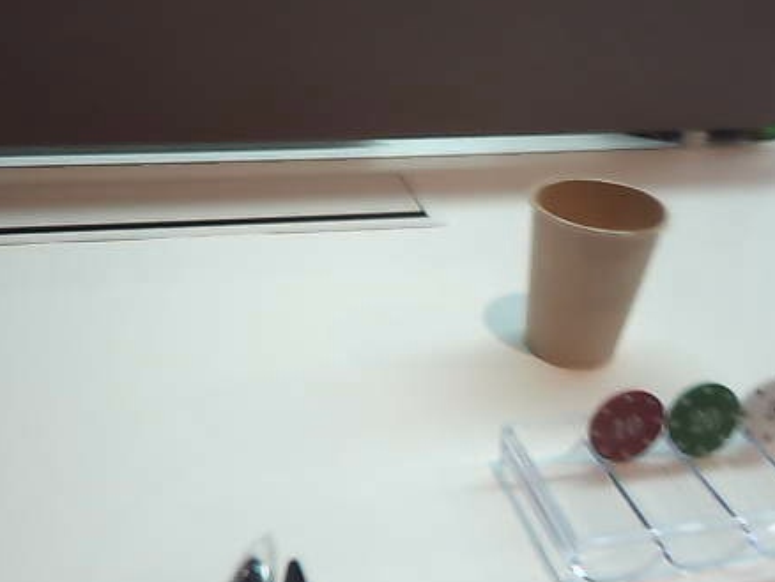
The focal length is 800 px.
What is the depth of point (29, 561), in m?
0.325
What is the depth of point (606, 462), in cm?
38.9
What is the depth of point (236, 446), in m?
0.389
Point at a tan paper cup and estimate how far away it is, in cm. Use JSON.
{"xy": [598, 255], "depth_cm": 41.5}
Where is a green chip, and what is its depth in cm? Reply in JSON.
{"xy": [705, 414], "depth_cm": 38.8}
